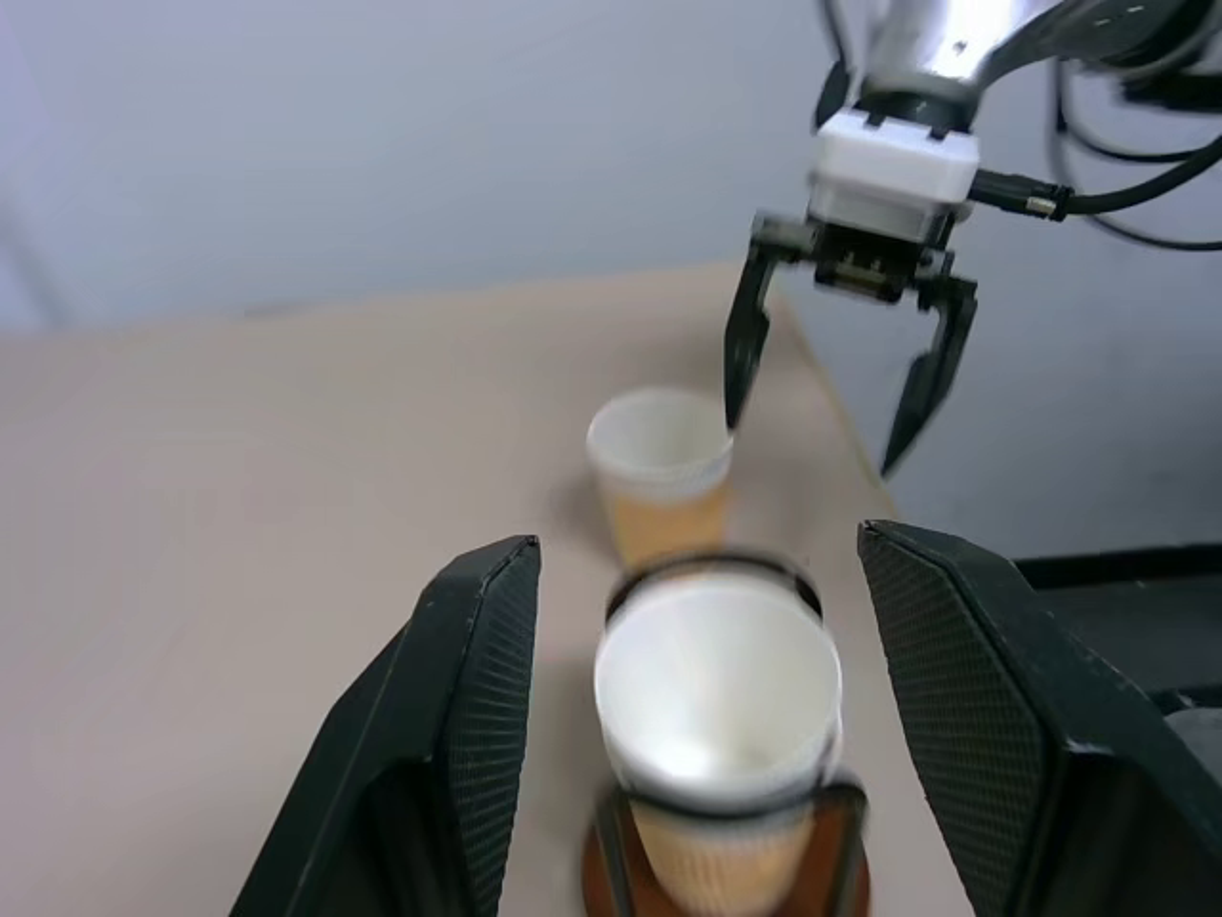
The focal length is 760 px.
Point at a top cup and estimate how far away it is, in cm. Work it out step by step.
Pixel: (659, 447)
Endpoints: (601, 485), (729, 455)
Span in the image = √((729 − 601)² + (485 − 455)²) = 131 px
Physical span ≈ 6.2 cm
Depth = focal length × physical span ÷ span in the image = 760 × 6.2 ÷ 131 = 36.0 cm
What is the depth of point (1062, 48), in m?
0.285
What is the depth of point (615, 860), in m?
0.233
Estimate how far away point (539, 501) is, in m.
0.421
